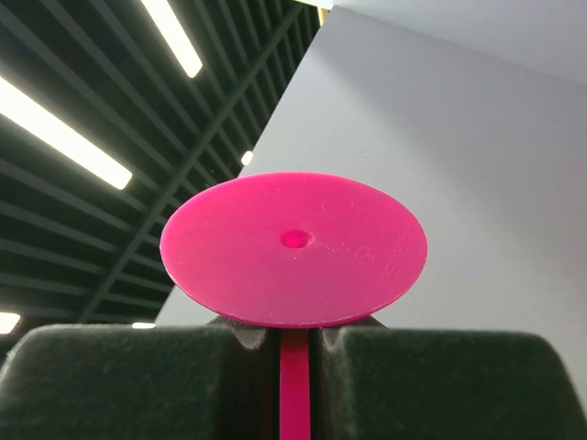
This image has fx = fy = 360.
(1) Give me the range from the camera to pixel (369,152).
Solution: I'd say 0.72m.
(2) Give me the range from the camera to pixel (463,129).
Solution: I'd say 0.69m.
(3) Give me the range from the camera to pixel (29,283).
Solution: I'd say 1.94m.
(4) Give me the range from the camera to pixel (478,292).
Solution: I'd say 0.61m.
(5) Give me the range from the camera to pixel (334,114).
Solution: I'd say 0.76m.
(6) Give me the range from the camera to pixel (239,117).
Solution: I'd say 2.79m.
